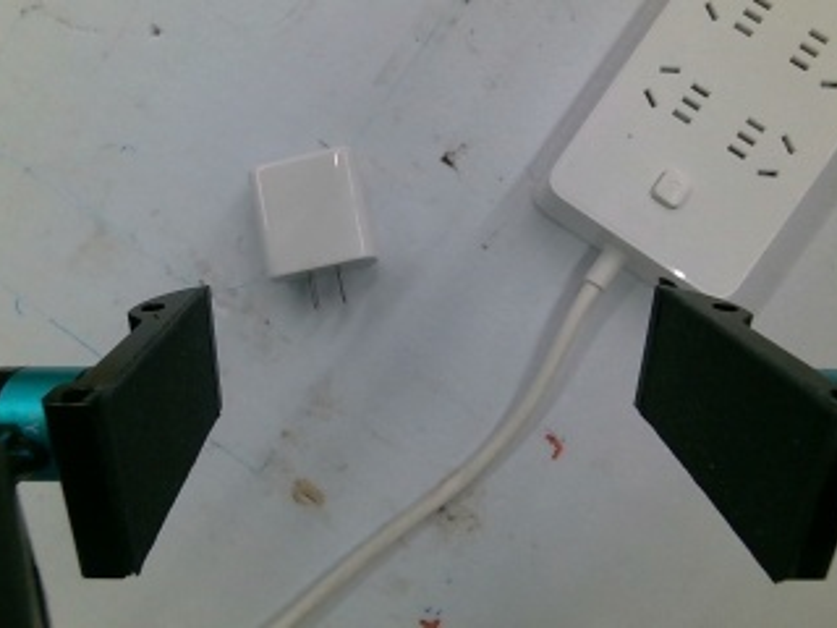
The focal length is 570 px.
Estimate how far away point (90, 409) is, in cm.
6.8
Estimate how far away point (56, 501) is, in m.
0.26
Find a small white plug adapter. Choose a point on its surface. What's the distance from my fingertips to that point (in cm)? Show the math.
Where the fingertips would meet: at (427, 351), depth ≈ 11.4 cm
Small white plug adapter: at (315, 228), depth ≈ 23.4 cm
Ahead = object depth − fingertip depth = 23.4 − 11.4 = 12.0 cm
Right of the fingertips ≈ -3.6 cm
Down from the fingertips ≈ -4.3 cm
Distance = √(ahead² + right² + down²) = √(12.0² + (-3.6)² + (-4.3)²) = 13.2 cm
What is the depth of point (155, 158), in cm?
26.8
